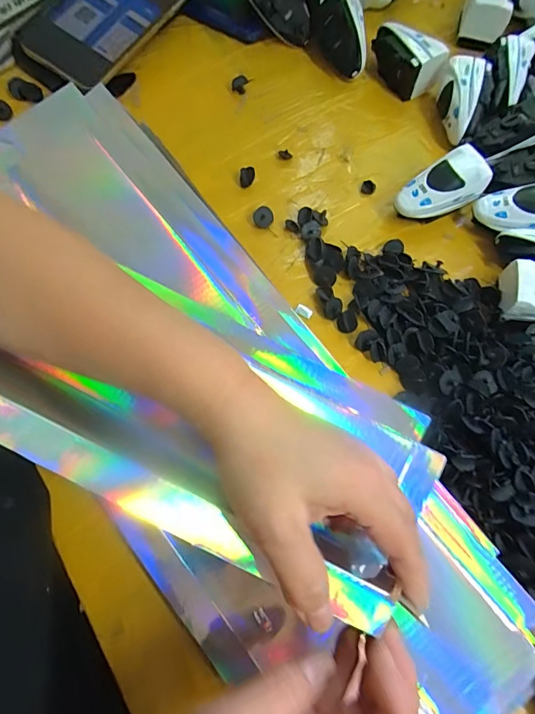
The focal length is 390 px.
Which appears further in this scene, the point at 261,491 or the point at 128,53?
the point at 128,53

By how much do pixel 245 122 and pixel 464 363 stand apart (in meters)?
0.29

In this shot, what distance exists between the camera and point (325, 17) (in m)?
0.38

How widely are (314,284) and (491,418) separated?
164 millimetres

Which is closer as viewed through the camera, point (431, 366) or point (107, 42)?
point (431, 366)

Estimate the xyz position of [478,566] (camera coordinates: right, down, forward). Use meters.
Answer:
(0.133, 0.133, 0.247)

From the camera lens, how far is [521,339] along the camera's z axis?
0.30 meters

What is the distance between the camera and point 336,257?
12.77 inches

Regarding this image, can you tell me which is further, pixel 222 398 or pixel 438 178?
pixel 438 178

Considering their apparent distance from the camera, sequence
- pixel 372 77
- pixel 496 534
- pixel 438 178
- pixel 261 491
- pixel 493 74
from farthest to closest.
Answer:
pixel 372 77
pixel 493 74
pixel 438 178
pixel 496 534
pixel 261 491

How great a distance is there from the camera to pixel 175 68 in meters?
0.38

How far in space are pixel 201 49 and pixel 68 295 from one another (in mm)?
340

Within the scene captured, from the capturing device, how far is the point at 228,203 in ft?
1.14

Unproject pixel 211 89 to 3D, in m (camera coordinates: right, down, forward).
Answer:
(-0.055, -0.259, 0.379)

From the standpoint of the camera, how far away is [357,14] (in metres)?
0.36

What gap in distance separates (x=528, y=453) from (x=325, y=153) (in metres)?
0.30

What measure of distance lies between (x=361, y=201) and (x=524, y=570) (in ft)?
1.00

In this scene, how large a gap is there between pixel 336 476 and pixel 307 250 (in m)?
0.21

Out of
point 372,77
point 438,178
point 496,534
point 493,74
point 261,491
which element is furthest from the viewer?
point 372,77

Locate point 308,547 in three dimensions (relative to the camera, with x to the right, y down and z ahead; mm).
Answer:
(18, 83, 172)

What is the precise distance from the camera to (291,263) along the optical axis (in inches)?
12.86

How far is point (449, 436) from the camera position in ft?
0.93

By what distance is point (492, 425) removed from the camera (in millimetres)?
275
